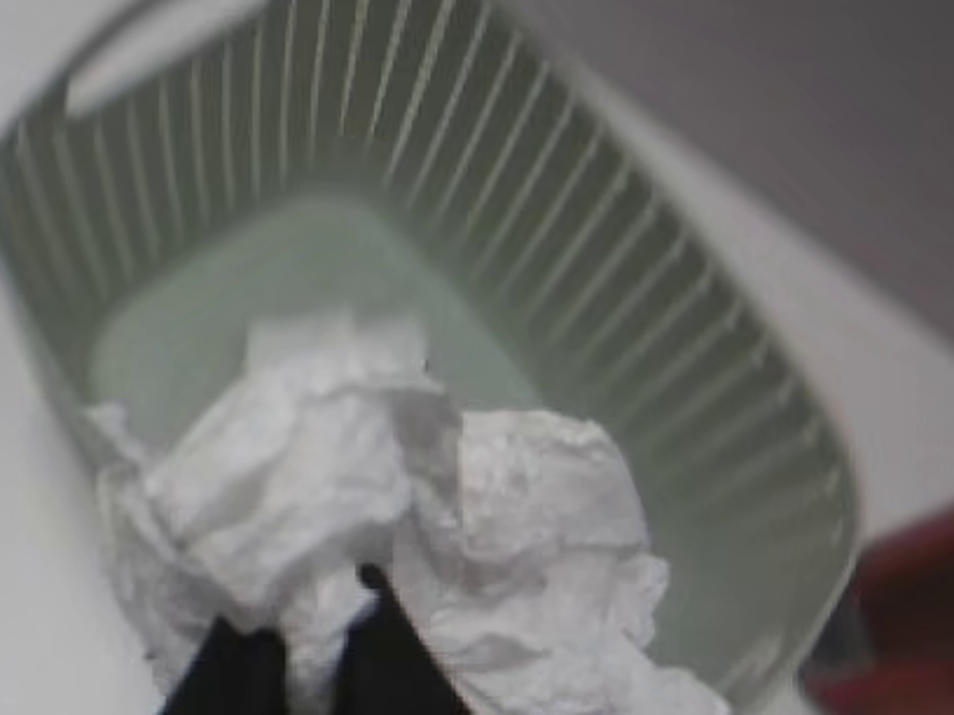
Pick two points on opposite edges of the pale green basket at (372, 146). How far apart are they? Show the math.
Actual size ≈ 23.7 cm
Edge pixels: (31, 105), (833, 430)
Apparent size = √((833 - 31)² + (430 - 105)²) = 865 px
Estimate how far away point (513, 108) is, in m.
0.359
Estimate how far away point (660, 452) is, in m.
0.353
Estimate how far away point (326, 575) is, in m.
0.116
